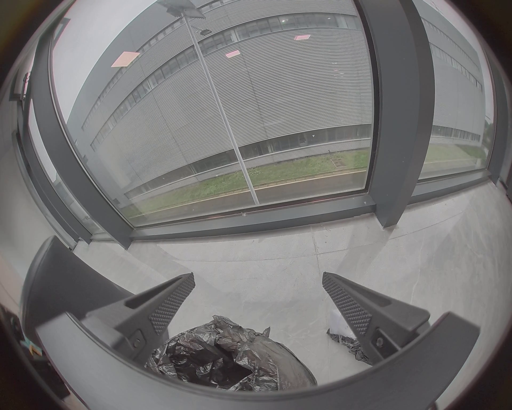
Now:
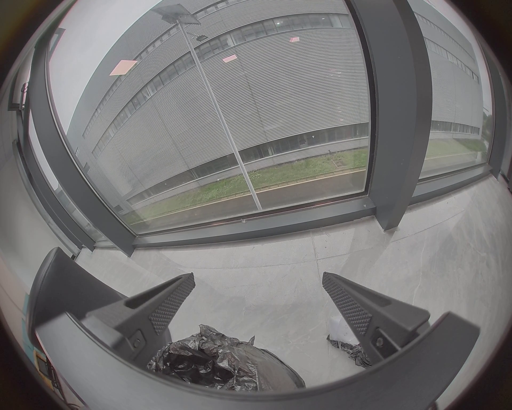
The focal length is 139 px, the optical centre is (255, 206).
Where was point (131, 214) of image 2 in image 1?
[129, 207]
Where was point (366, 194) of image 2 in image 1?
[366, 191]
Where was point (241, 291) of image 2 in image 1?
[240, 284]
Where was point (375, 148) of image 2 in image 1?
[377, 146]
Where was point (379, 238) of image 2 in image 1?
[378, 235]
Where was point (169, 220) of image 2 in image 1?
[168, 212]
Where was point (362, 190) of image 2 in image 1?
[363, 187]
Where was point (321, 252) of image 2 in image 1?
[321, 246]
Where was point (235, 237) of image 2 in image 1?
[236, 230]
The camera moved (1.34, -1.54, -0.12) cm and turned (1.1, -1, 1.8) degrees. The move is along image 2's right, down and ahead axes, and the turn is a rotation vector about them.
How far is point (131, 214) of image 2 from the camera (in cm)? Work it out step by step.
In image 1: (129, 207)
Lens distortion: too large to triangulate
Depth ≈ 66.3 cm
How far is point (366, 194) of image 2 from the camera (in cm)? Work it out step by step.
In image 1: (366, 191)
Lens distortion: too large to triangulate
Depth ≈ 42.6 cm
